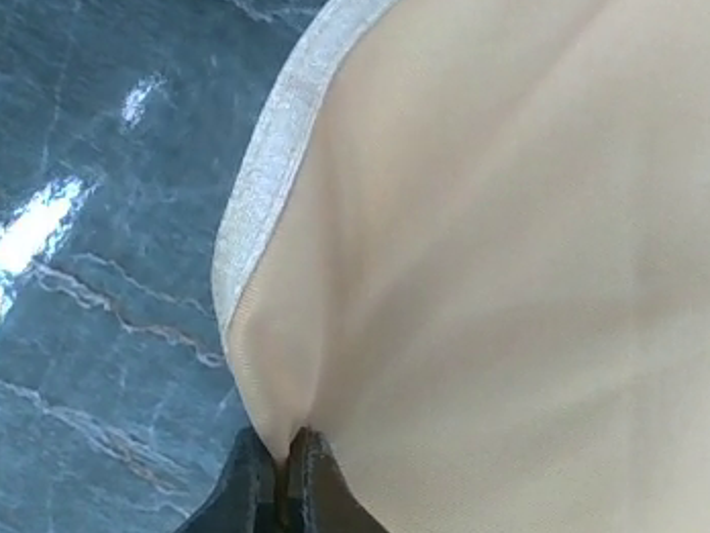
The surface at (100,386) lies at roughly one hundred forty-eight millimetres from the camera.
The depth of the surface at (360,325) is one hundred forty-two millimetres.
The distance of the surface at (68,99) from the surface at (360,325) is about sixty-five millimetres.
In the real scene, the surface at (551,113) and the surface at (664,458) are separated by sixty-seven millimetres, point to point.
